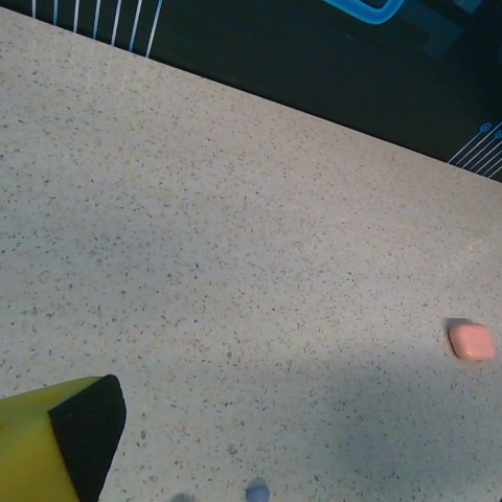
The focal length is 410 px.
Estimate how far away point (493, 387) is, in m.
0.474
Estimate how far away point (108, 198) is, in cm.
35.2
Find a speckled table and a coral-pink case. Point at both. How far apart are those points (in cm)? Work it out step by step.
Speckled table: at (241, 230), depth ≈ 40.7 cm
Coral-pink case: at (470, 341), depth ≈ 46.2 cm
Offset across the image ≈ 28.0 cm
Depth offset = 46.2 - 40.7 = 5.5 cm
Straight-line distance = √(offset across the image² + depth offset²) = √(28.0² + 5.5²) = 28.5 cm
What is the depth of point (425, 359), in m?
0.443
